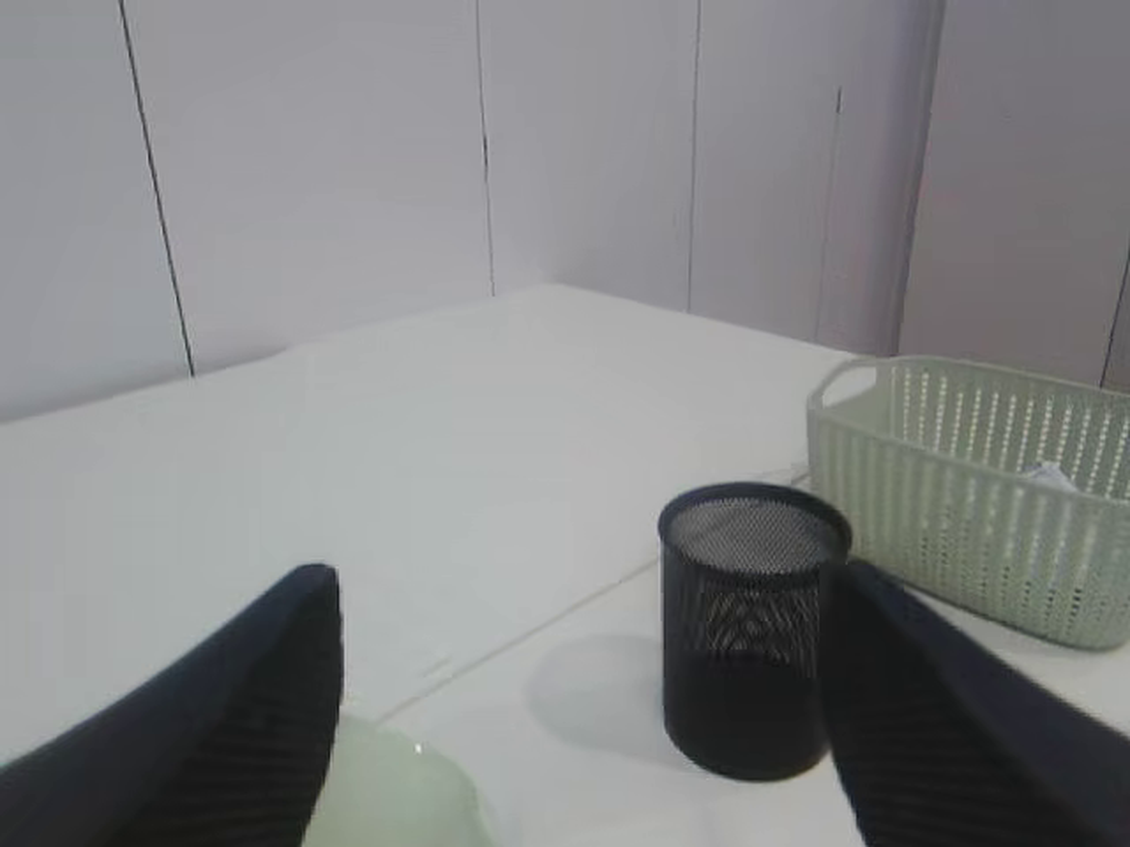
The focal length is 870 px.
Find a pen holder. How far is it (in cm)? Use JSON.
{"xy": [751, 625], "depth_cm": 35.4}
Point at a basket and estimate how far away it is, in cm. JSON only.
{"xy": [980, 486], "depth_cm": 44.7}
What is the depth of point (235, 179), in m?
0.875
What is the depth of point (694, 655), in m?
0.373
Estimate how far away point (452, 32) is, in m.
0.988
